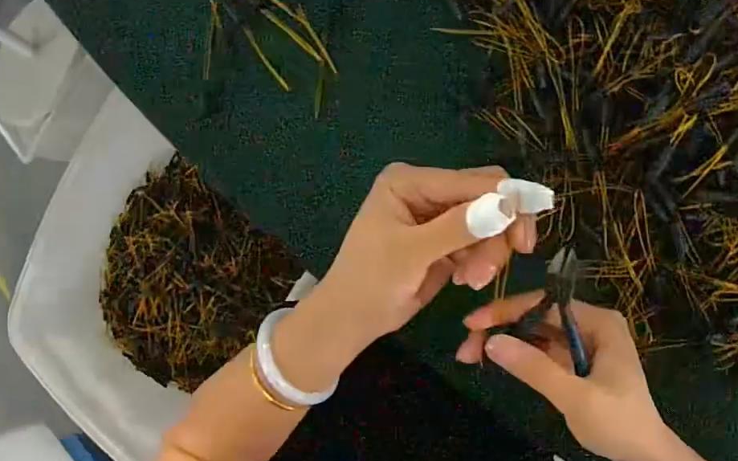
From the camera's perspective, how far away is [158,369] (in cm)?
104.9

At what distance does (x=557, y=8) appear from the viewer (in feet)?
1.131

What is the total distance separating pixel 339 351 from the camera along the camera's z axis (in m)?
0.288

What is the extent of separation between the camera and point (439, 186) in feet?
0.813

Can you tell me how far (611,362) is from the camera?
23.9 centimetres

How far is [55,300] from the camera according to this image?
2.774 feet
